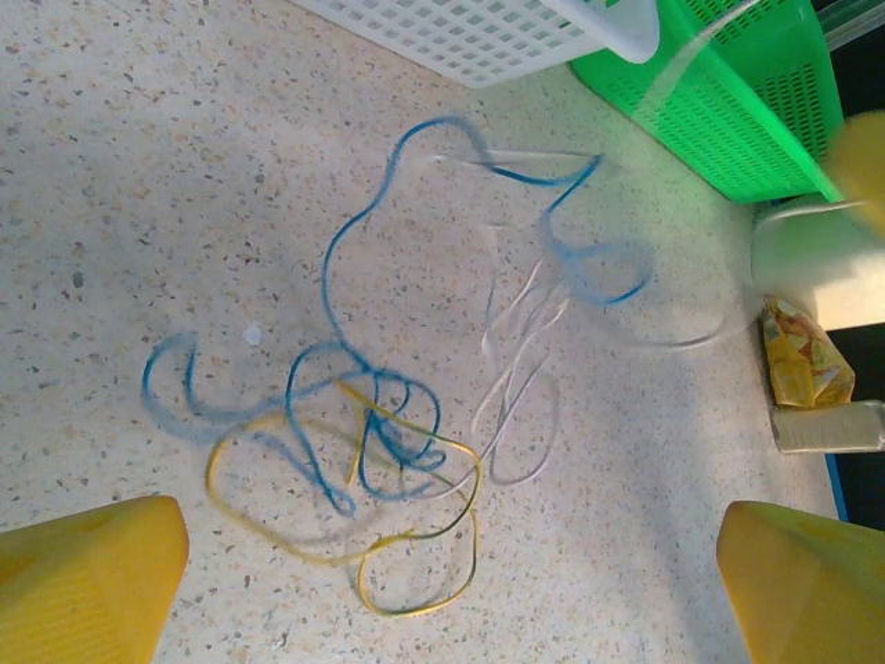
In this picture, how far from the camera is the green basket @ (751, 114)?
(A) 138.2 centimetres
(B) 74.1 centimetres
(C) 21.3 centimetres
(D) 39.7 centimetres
(D)
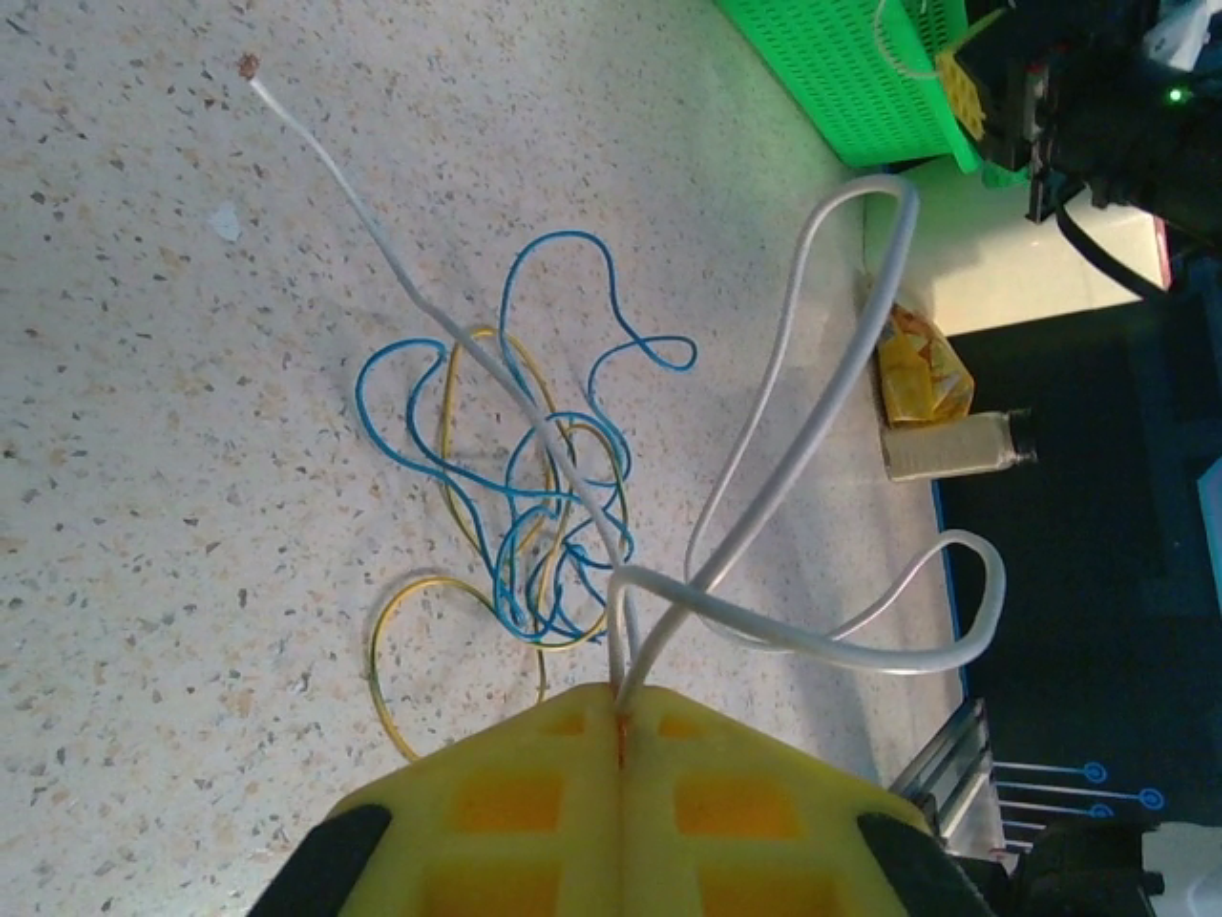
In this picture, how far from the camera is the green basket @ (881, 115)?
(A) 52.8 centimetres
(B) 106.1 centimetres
(A)
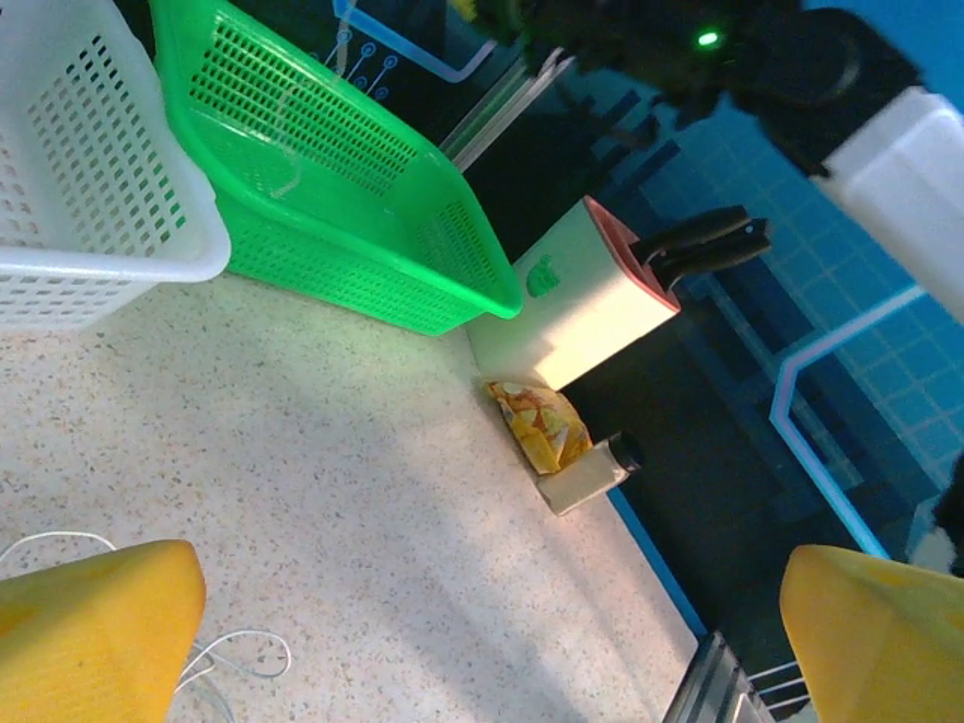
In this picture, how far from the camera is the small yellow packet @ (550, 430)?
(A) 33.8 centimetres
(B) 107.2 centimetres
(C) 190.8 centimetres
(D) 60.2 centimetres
(D)
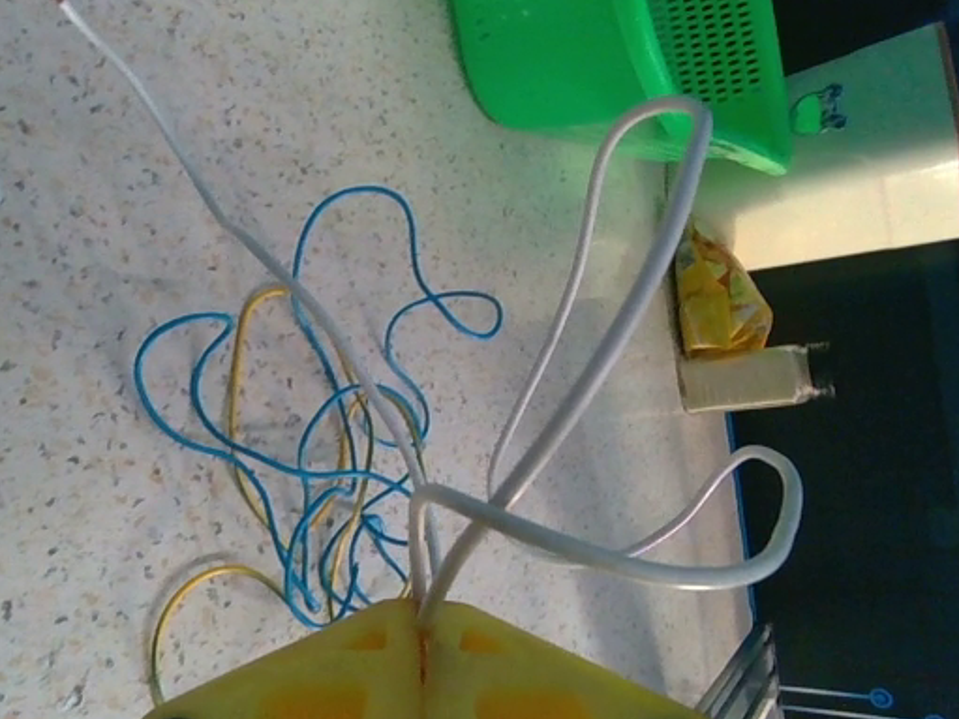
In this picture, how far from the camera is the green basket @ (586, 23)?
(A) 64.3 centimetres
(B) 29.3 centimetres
(B)
